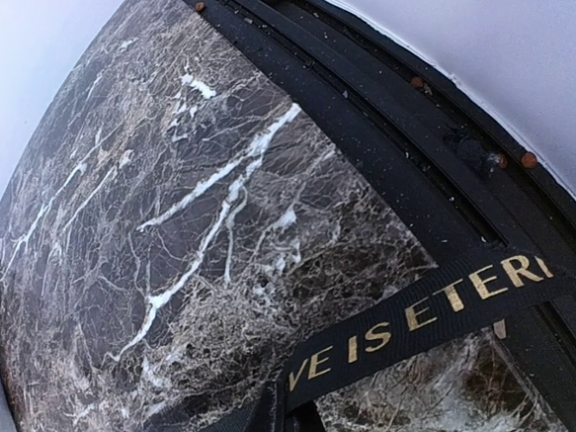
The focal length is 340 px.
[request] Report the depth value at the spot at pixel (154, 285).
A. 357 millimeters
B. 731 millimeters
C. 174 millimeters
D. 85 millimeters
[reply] C
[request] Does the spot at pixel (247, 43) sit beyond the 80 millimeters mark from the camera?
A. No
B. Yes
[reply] B
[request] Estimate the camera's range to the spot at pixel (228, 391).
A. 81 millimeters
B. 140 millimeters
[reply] B
